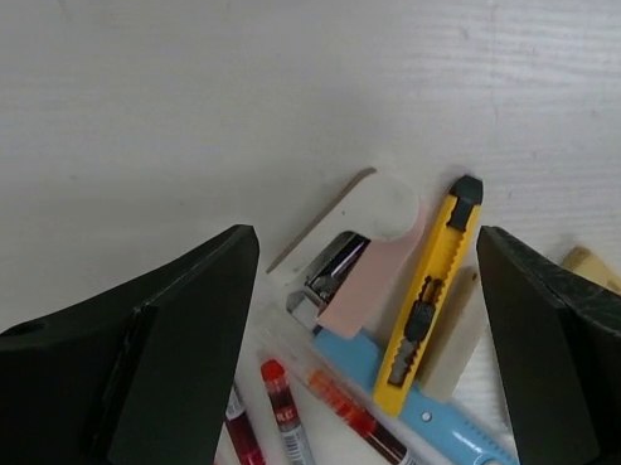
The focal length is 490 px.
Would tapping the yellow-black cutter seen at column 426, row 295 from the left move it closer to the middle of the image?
no
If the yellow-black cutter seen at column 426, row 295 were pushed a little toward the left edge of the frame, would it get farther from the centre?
no
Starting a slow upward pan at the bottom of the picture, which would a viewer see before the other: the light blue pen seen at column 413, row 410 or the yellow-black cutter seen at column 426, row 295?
the light blue pen
